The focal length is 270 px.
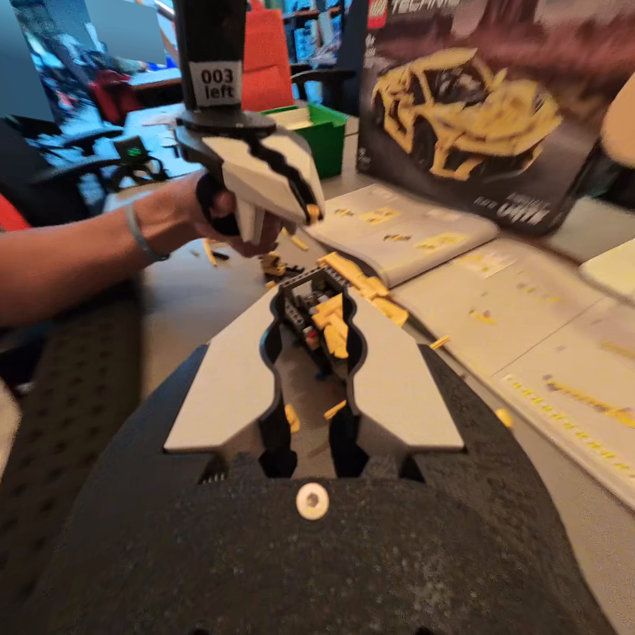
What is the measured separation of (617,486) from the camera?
0.174 meters

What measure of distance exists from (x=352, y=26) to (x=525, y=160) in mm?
1334

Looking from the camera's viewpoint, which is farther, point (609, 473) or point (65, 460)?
point (65, 460)

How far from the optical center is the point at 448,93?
1.238ft

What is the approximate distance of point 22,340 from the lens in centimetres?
34.6

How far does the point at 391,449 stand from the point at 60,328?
39.1 centimetres

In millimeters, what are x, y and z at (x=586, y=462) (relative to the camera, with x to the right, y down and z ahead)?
(187, 101, 185)

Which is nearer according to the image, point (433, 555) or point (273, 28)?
point (433, 555)

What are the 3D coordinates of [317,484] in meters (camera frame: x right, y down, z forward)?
(0.000, 0.033, 0.052)

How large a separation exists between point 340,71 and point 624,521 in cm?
127.7

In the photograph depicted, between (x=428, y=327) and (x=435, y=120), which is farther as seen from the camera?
(x=435, y=120)

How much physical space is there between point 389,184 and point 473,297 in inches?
13.52

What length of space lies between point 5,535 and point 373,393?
0.268m

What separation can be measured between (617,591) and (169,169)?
970 millimetres

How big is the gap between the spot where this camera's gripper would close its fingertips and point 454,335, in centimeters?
18.1

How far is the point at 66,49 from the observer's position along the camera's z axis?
229.4 cm

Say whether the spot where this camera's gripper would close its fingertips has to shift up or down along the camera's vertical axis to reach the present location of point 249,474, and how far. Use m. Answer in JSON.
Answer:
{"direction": "down", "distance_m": 0.048}

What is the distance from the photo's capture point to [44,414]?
230 millimetres

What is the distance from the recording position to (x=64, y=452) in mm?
206

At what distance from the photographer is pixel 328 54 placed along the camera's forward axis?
2868 mm

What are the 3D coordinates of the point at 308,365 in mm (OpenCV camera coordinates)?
(-9, 47, 264)

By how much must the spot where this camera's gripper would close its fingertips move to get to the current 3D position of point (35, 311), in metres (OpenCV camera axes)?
(-0.320, 0.008, 0.151)

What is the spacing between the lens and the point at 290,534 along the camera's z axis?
0.045 m

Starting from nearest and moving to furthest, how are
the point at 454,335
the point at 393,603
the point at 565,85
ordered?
the point at 393,603
the point at 454,335
the point at 565,85

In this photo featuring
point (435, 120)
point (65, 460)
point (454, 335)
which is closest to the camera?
point (65, 460)

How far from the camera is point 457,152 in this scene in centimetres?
40.1

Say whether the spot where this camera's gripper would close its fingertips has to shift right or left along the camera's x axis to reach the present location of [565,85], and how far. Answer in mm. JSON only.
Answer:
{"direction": "right", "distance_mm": 266}
